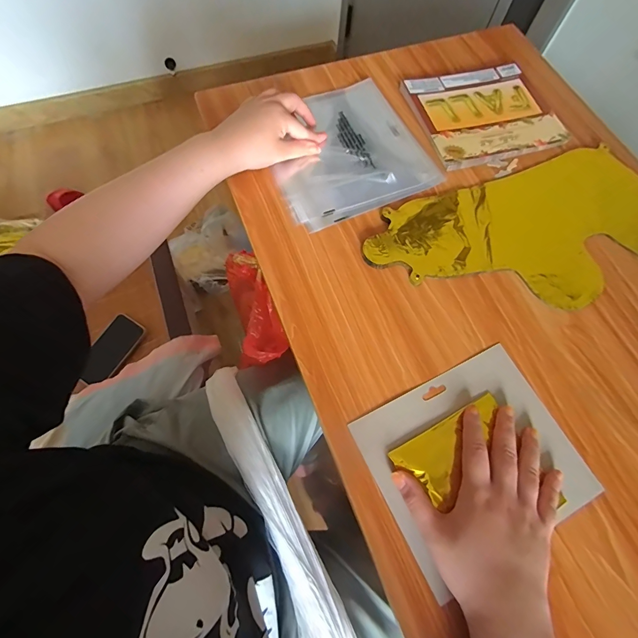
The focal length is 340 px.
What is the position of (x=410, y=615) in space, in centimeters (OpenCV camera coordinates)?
(7.8, 25.3, 29.4)

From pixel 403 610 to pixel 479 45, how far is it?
771 mm

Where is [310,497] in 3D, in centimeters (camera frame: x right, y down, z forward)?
(-2.3, 49.1, 95.0)

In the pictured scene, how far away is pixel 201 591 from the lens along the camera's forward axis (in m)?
0.28

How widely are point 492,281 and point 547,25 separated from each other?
690mm

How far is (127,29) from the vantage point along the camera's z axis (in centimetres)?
147.1

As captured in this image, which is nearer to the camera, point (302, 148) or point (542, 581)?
point (542, 581)

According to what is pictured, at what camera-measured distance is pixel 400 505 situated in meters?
0.31

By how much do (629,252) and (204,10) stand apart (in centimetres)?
187.2

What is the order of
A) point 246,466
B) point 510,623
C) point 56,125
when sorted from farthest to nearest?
point 56,125
point 246,466
point 510,623

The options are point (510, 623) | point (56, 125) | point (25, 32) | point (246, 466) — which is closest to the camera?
point (510, 623)

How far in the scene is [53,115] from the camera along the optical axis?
4.711 feet

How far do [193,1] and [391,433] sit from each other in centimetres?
193.9

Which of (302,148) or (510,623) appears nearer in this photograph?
(510,623)

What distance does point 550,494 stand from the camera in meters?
0.31

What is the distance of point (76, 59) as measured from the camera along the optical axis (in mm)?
1457

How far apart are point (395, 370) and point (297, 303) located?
0.425 ft

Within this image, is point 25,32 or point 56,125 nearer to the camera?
point 25,32

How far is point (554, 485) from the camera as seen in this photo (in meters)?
0.32

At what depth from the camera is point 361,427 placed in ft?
1.12

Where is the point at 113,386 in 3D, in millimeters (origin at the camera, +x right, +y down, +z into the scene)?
(-366, 121, 614)

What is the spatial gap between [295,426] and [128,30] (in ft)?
6.07

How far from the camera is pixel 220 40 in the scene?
5.151 feet
